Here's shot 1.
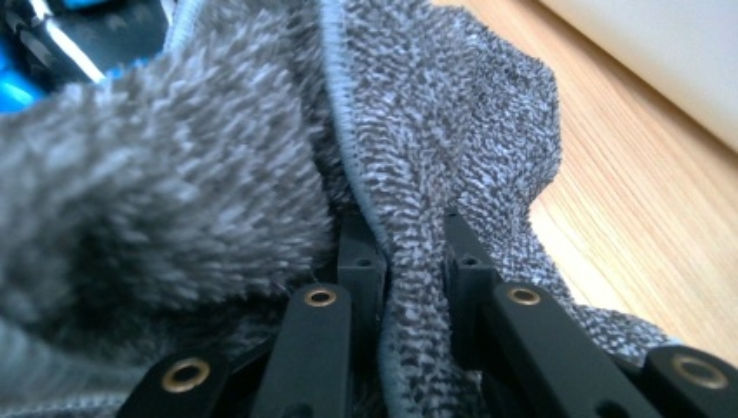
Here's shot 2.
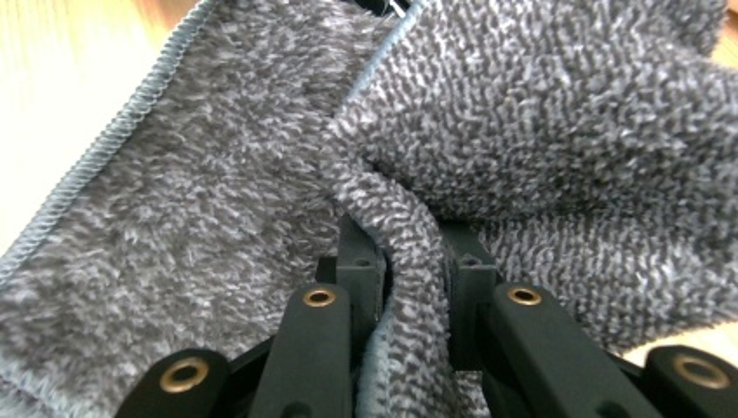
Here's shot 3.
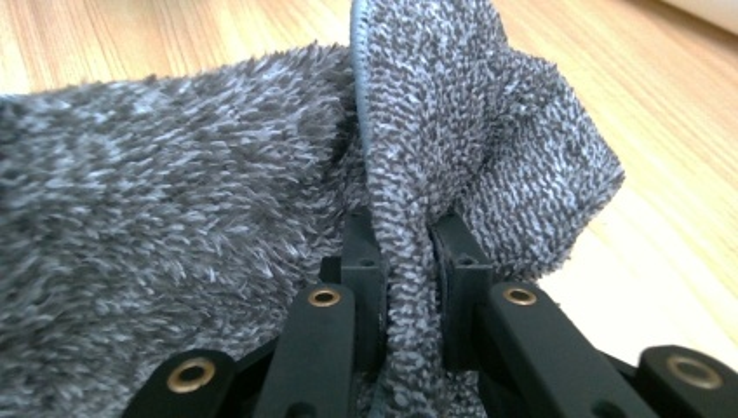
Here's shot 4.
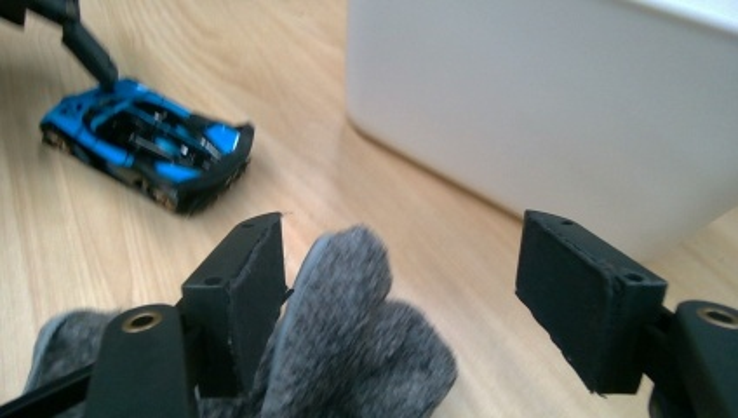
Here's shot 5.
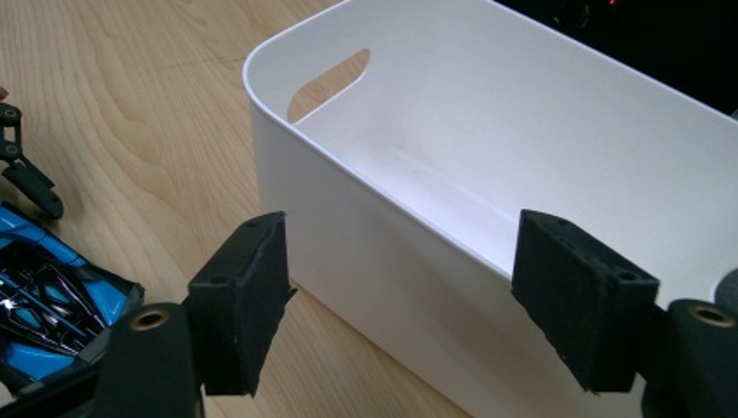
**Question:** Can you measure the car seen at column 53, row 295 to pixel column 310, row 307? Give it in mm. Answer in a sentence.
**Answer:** That's roughly 144 mm.

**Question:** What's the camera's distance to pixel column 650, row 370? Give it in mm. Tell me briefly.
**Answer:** Looks like 66 mm.

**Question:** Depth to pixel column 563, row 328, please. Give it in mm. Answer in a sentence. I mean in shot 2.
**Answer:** I'd say 60 mm.

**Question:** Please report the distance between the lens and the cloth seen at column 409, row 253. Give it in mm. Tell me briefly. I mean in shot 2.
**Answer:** Close to 76 mm.

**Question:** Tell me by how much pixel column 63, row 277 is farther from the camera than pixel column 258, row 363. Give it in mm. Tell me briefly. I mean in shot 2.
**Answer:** Close to 28 mm.

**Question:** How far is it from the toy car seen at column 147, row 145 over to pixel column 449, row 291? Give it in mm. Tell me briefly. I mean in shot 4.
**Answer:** Close to 205 mm.

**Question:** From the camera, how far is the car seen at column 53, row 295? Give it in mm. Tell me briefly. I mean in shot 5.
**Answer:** 205 mm, roughly.

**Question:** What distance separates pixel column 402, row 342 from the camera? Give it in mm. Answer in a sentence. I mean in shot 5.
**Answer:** The camera is 224 mm from pixel column 402, row 342.

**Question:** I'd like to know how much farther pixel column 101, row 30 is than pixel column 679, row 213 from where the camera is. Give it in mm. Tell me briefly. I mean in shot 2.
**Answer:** About 62 mm further away.

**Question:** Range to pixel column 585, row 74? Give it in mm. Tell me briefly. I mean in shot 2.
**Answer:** Somewhere near 94 mm.

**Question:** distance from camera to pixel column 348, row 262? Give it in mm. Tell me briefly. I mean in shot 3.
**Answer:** Approximately 75 mm.

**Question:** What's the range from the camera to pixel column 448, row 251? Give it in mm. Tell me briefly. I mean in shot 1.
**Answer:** Around 80 mm.

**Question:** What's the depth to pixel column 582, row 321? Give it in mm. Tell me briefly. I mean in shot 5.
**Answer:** 73 mm, roughly.

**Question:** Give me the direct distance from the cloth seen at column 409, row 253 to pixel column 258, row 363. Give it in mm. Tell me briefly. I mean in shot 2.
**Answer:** About 34 mm, straight-line.

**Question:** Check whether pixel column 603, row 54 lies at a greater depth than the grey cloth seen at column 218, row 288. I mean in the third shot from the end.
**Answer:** Yes.

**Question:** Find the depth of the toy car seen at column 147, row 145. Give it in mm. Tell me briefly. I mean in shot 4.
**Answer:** About 232 mm.

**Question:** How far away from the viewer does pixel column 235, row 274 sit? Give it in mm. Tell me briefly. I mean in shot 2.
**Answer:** Somewhere near 102 mm.

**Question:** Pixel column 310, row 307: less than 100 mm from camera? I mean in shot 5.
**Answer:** No.

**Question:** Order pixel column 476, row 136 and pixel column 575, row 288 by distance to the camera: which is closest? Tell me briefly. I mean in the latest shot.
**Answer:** Should be pixel column 575, row 288.

